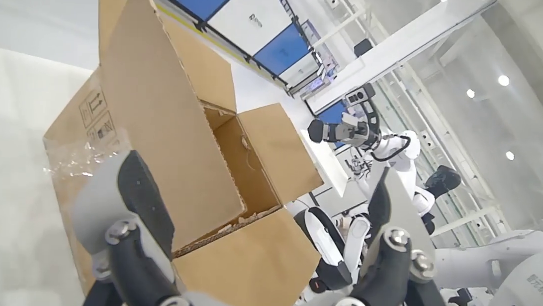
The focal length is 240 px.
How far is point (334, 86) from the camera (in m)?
6.262
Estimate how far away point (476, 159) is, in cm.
568.6
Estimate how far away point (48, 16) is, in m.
1.230
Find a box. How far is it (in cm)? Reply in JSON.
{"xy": [160, 95], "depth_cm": 20.5}
